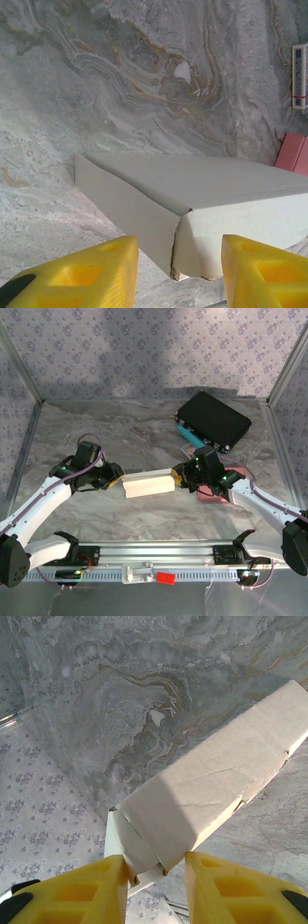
(1) So how far away from us is the surface at (147, 150) in this picture? Roughly is fine.
Solution: About 24cm
(2) I'd like to know how much farther the surface at (306, 54) is than the surface at (185, 47) from where the camera is. Roughly is fine.
Solution: About 8cm
(3) What's the range from the camera to the surface at (101, 72)? Roughly is fine.
Solution: About 20cm
(4) what is distance between the surface at (185, 47) and the surface at (306, 54)
Roughly is fine.
Solution: About 19cm
(5) What is the distance between the camera and the surface at (88, 232)? Roughly is fine.
Solution: About 23cm
(6) What depth would a depth sensor at the camera report for the surface at (283, 159)? Roughly is fine.
Solution: About 36cm
